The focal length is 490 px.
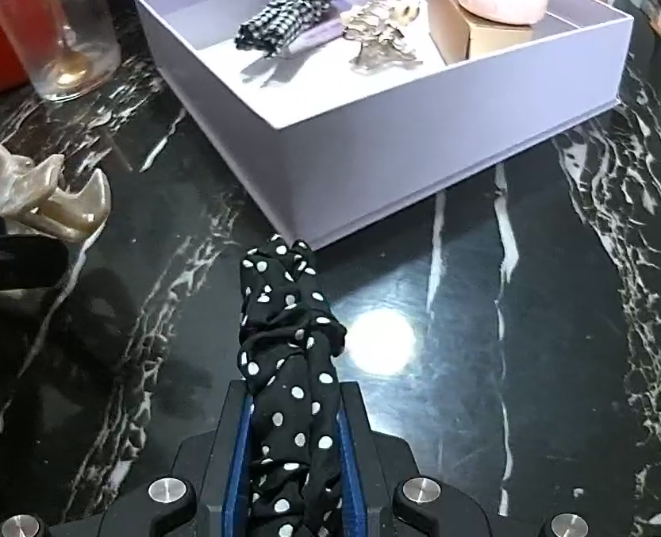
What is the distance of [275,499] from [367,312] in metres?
0.085

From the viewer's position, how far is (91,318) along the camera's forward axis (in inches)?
7.13

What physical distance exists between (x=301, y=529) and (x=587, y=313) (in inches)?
5.03

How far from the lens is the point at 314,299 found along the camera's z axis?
13.5 centimetres

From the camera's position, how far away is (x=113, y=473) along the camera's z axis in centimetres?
13.9

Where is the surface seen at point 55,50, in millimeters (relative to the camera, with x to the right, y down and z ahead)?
(-188, -153, 277)

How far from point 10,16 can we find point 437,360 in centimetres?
33.3

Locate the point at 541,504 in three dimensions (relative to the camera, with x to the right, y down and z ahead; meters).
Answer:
(0.064, 0.070, 0.124)

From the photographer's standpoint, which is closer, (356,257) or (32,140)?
(356,257)

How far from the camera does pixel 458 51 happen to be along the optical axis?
0.242m

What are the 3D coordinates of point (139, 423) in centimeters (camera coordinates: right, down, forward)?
(-6.4, 5.3, 15.1)

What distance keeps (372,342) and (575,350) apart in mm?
73

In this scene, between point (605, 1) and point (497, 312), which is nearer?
point (497, 312)

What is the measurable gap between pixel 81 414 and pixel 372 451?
0.117 metres

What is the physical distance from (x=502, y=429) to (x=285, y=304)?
7.9 centimetres

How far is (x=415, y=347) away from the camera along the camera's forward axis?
16.3 cm

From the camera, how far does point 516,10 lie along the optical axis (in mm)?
205

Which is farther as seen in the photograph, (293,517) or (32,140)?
(32,140)

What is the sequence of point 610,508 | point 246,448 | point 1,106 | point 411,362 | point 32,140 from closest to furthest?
point 246,448, point 610,508, point 411,362, point 32,140, point 1,106

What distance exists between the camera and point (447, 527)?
0.069 m

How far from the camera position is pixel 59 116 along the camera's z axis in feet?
0.976

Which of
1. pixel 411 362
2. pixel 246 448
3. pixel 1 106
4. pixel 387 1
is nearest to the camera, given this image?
pixel 246 448

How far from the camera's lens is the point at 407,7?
24.9cm
